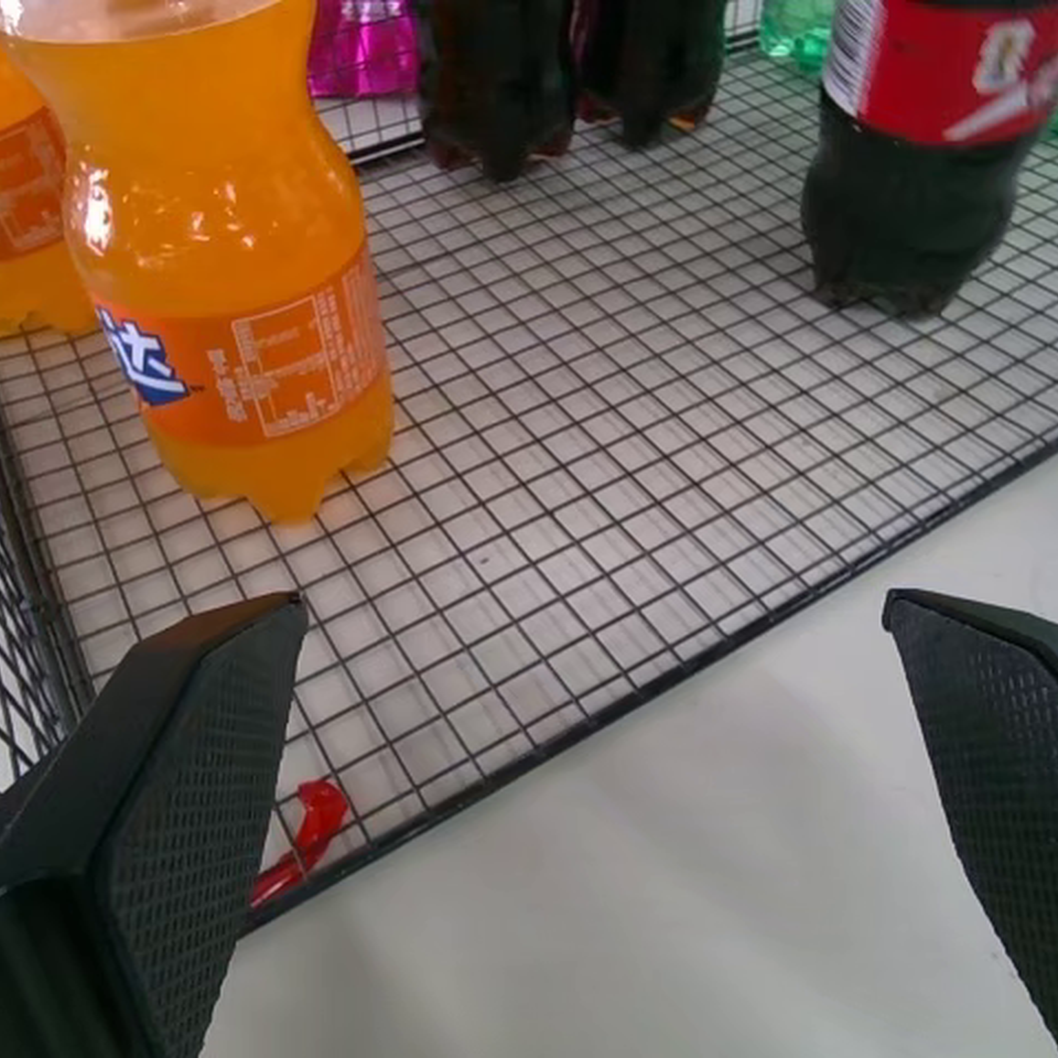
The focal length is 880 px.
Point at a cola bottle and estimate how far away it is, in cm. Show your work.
Pixel: (942, 89)
Edge pixels: (821, 128), (1021, 161)
Size in the image = √((1021 - 821)² + (161 - 128)²) = 203 px
Real size ≈ 5.2 cm
Depth = focal length · real size / size in the image = 880 · 5.2 / 203 = 22.5 cm
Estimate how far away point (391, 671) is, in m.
0.200
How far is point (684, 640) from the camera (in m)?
0.199
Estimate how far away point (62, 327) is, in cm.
27.7
